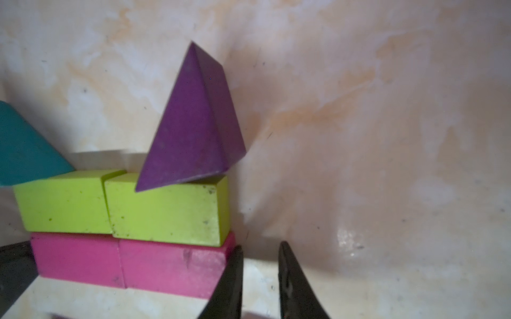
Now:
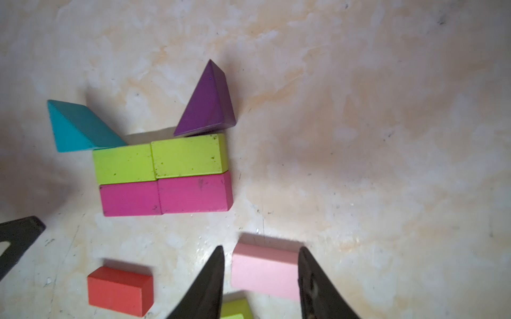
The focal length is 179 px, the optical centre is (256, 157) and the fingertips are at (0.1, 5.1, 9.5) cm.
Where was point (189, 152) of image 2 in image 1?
[167, 208]
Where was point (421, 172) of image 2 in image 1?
out of view
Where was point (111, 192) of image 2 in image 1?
[47, 244]
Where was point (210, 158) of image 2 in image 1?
[202, 222]
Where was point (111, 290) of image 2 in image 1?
out of view
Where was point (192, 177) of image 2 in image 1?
[172, 246]
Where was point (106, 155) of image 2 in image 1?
[34, 190]
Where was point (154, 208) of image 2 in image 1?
[115, 279]
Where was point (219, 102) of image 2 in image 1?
[216, 130]
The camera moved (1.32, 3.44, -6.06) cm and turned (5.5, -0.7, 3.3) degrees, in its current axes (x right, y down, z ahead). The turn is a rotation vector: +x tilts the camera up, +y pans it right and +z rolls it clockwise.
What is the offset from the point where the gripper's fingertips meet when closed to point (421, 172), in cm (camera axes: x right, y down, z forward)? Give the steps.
In image 1: out of view, so can't triangulate
Depth by eye ≈ 13.2 cm
Right of the camera = (x - centre x) · depth / focal length = (421 - 256) · 13.2 / 179 = 12.2 cm
Down from the camera = (y - centre y) · depth / focal length = (172 - 157) · 13.2 / 179 = 1.1 cm
From the fingertips = (right, down, depth) - fingertips = (12.2, 1.1, 13.2) - (0.1, 5.1, 9.5) = (12.1, -4.0, 3.7) cm
If I closed now, would that point be between the fingertips? no
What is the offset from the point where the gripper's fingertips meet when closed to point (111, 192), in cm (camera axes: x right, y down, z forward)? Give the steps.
In image 1: (47, 244)
Lens distortion: small
With the camera's turn undone = (47, 244) rotated by (-5.5, 0.7, -3.3) degrees = (47, 278)
Parallax in y = 278 - 192 = 86 px
Pixels from centre = 278 - 157 = 121 px
Depth = (focal length · move down - pixels from centre · move ahead) / parallax = (179 · 3.44 - 121 · (-6.06)) / 86 = (615.76 - (-733.26)) / 86 = 1349.02 / 86 = 15.7 cm
Right of the camera ≈ -12.7 cm
Down from the camera ≈ 2.9 cm
From the fingertips = (right, down, depth) - fingertips = (-12.7, 2.9, 15.7) - (0.1, 5.1, 9.5) = (-12.8, -2.2, 6.2) cm
If I closed now, would that point be between the fingertips? no
